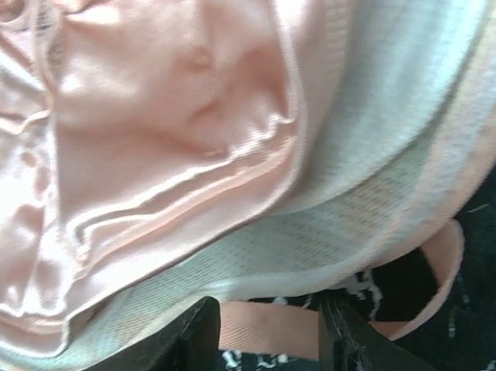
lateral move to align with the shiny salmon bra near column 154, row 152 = Left 0.037 m
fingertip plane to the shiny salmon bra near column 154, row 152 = 0.040 m
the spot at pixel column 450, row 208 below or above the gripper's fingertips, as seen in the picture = Above
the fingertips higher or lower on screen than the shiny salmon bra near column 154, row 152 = Lower
